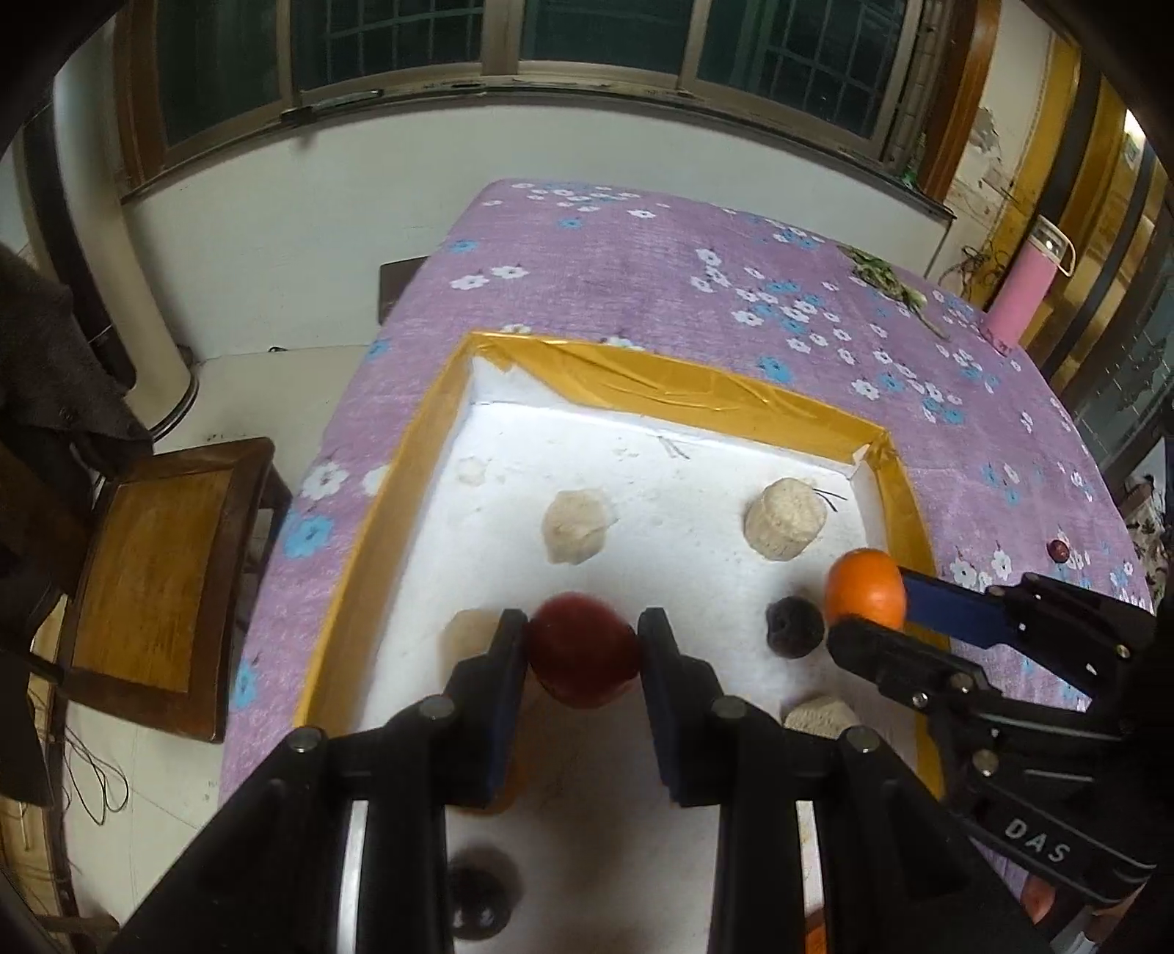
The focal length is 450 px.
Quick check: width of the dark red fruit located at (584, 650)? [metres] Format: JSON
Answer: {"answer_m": 0.031}
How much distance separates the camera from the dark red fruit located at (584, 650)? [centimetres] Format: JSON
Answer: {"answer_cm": 10.7}
